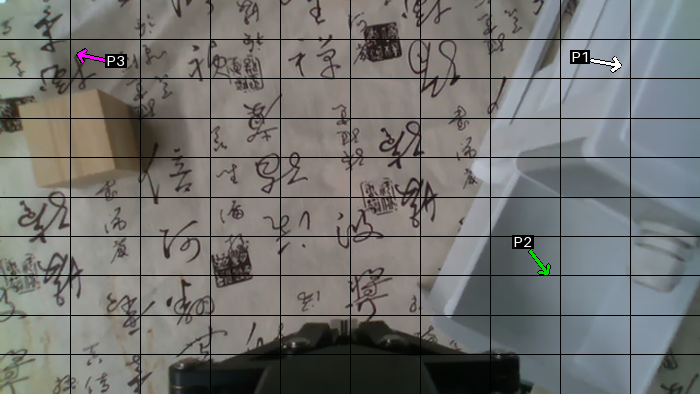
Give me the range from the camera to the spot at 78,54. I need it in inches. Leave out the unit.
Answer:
15.5
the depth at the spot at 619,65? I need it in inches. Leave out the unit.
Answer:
9.7
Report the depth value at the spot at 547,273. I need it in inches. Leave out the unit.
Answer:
16.5
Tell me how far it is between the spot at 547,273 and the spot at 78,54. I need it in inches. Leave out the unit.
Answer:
16.6
